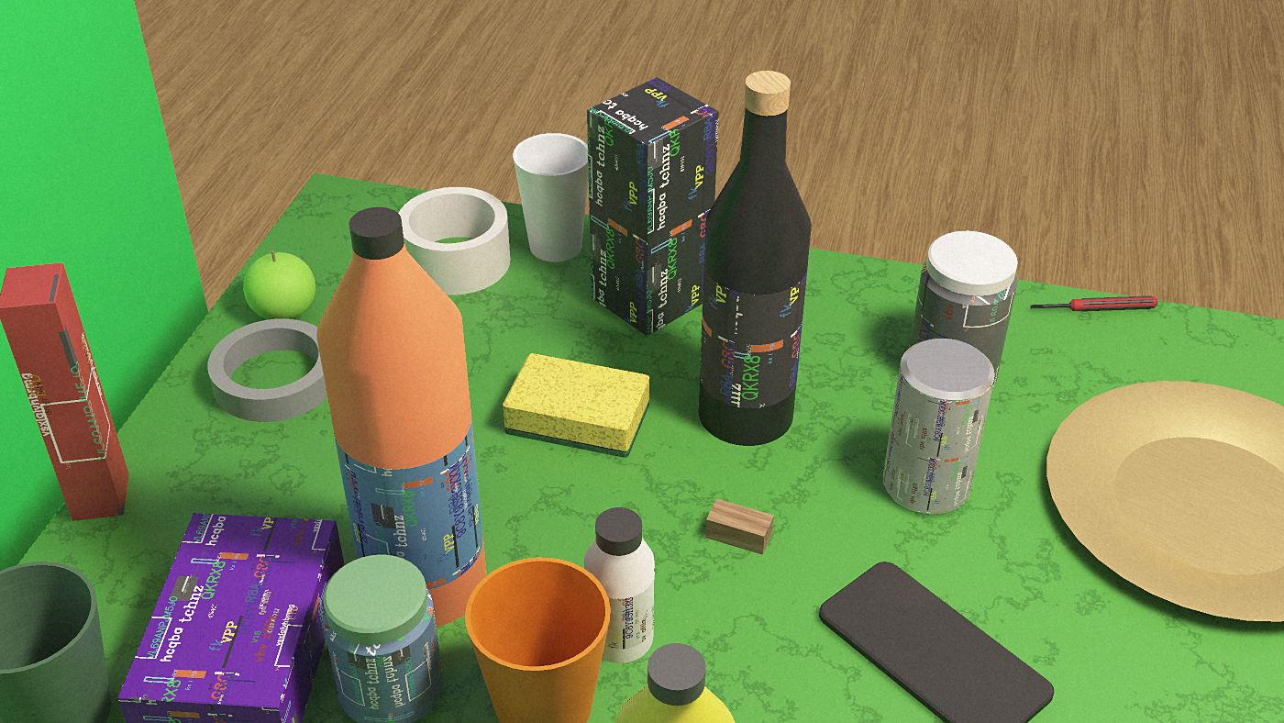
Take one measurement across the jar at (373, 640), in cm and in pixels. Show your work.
Real size ≈ 6.6 cm
Endpoints: (329, 647), (436, 632)
Size in the image = √((436 − 329)² + (647 − 632)²) = 108 px
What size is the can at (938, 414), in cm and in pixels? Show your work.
Real size ≈ 13.2 cm
Endpoints: (919, 511), (953, 339)
Size in the image = √((953 − 919)² + (511 − 339)²) = 175 px
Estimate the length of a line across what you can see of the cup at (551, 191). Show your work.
Real size ≈ 11.4 cm
Endpoints: (550, 133), (554, 261)
Size in the image = √((554 − 550)² + (261 − 133)²) = 128 px
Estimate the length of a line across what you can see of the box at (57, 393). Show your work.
Real size ≈ 4.8 cm
Endpoints: (31, 402), (99, 380)
Size in the image = √((99 − 31)² + (402 − 380)²) = 71 px
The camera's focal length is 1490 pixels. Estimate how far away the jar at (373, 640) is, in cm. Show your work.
Depth = focal length × real size ÷ size in the image = 1490 × 6.6 ÷ 108 = 91.1 cm
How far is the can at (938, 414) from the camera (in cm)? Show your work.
Depth = focal length × real size ÷ size in the image = 1490 × 13.2 ÷ 175 = 112.4 cm
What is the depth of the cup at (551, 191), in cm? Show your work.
Depth = focal length × real size ÷ size in the image = 1490 × 11.4 ÷ 128 = 132.7 cm
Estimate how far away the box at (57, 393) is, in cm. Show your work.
Depth = focal length × real size ÷ size in the image = 1490 × 4.8 ÷ 71 = 100.7 cm
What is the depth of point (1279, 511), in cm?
110.6
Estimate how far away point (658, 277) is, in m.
1.232
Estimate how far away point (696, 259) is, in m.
1.257
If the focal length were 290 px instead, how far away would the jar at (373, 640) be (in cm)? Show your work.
Depth = focal length × real size ÷ size in the image = 290 × 6.6 ÷ 108 = 17.7 cm
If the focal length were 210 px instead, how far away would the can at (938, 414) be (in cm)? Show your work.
Depth = focal length × real size ÷ size in the image = 210 × 13.2 ÷ 175 = 15.8 cm
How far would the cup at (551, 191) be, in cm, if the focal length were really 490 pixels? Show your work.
Depth = focal length × real size ÷ size in the image = 490 × 11.4 ÷ 128 = 43.6 cm
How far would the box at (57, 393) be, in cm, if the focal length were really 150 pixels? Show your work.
Depth = focal length × real size ÷ size in the image = 150 × 4.8 ÷ 71 = 10.1 cm
